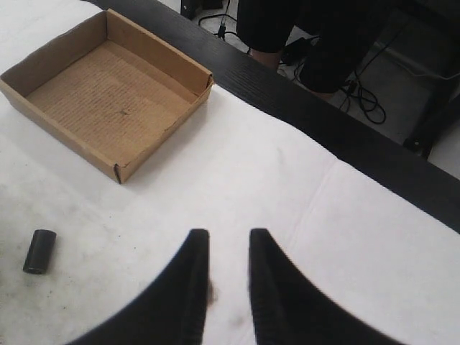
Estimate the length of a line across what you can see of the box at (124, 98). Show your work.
Real size: about 16.7 cm
Edge pixels: (48, 43), (171, 133)
Size in the image = sqrt((171 - 48)^2 + (133 - 43)^2) = 152 px
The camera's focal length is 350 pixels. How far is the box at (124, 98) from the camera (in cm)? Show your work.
Depth = focal length * real size / size in the image = 350 * 16.7 / 152 = 38.5 cm
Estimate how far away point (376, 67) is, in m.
1.608
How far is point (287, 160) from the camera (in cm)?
39.9
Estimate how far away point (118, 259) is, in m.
0.318
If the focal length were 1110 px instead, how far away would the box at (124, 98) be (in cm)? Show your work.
Depth = focal length * real size / size in the image = 1110 * 16.7 / 152 = 122.0 cm
